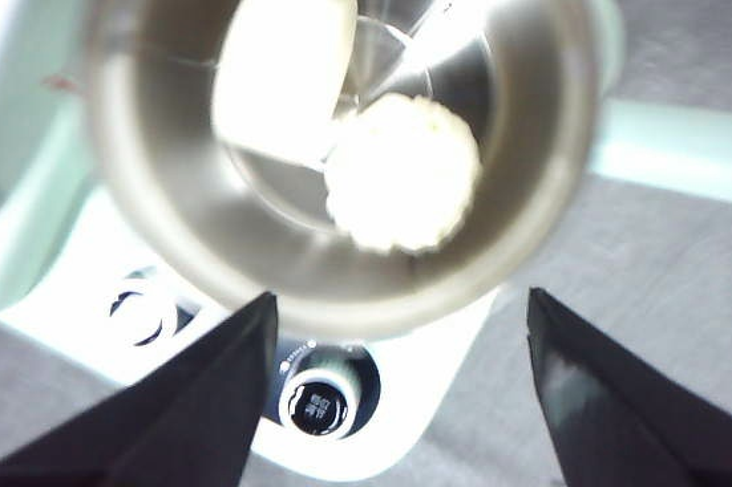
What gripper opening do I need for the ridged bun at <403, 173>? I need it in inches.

The ridged bun at <403, 173>: about 2.0 inches.

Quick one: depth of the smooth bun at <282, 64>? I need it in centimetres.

Maybe 18.6 centimetres.

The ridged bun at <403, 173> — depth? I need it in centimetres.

Roughly 19.6 centimetres from the viewpoint.

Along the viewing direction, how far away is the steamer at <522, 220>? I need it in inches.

I'd estimate 7.1 inches.

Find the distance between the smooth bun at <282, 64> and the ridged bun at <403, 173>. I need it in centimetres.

Somewhere around 5.2 centimetres.

